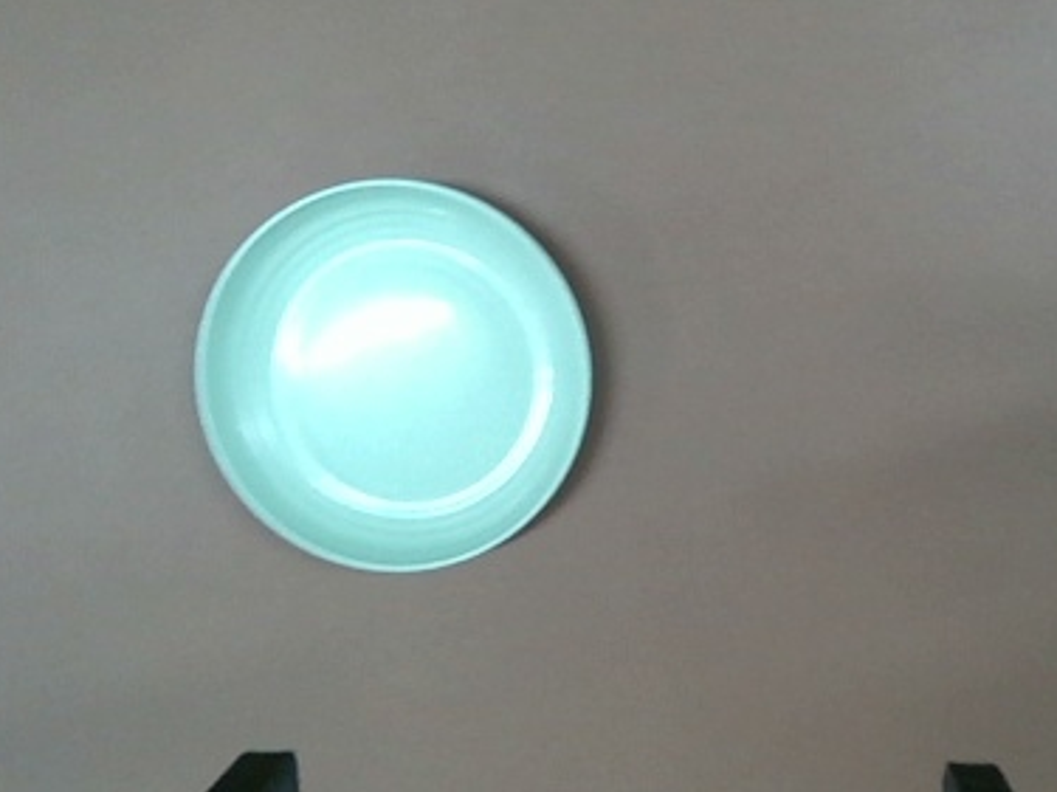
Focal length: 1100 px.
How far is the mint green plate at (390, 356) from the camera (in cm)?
55.7
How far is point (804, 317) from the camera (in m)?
0.58
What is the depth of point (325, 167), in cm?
56.7
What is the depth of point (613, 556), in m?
0.59
